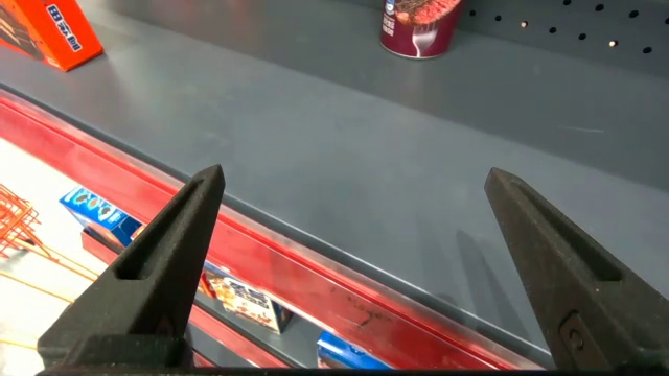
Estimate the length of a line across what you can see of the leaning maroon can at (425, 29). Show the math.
Physical size ≈ 7.3 cm
Endpoints: (382, 29), (454, 29)
Size in pixels = 454 - 382 = 72 px
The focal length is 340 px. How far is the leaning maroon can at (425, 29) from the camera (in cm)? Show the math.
Depth = focal length * physical size / size in pixels = 340 * 7.3 / 72 = 34.5 cm
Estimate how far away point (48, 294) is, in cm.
120.4
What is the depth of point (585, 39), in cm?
36.6
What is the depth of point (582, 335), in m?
0.077
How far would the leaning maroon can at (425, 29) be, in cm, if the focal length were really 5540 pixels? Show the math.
Depth = focal length * physical size / size in pixels = 5540 * 7.3 / 72 = 561.7 cm
